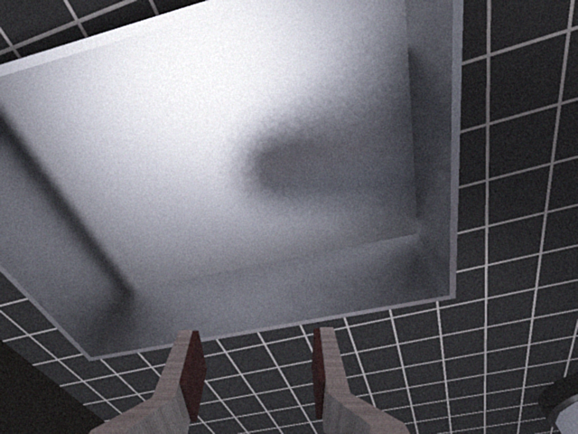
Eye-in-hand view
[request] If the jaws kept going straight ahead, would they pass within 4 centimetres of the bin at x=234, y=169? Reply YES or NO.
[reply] YES.
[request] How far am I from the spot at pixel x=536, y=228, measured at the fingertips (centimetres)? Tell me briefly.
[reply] roughly 20.9 centimetres
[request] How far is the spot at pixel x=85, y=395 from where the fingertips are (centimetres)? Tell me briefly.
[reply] The spot at pixel x=85, y=395 is 31.8 centimetres away.
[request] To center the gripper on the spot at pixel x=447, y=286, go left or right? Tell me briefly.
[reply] I'm going with right.
